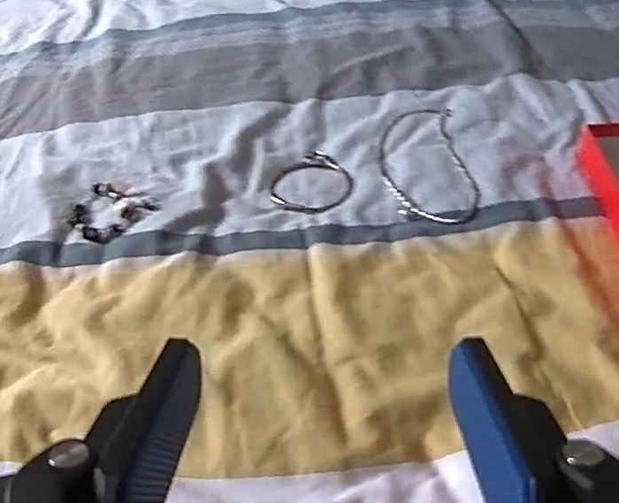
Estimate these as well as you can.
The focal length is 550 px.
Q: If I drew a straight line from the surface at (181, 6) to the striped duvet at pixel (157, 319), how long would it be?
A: 60.3 cm
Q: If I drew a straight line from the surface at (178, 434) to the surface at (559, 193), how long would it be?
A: 41.7 cm
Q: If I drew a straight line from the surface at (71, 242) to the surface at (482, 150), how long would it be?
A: 36.7 cm
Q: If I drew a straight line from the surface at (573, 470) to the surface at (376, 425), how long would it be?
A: 24.3 cm
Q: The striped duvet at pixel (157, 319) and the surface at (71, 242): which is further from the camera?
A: the surface at (71, 242)
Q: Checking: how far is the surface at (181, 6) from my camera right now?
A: 77.8 cm
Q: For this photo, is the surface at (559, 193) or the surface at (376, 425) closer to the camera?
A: the surface at (376, 425)
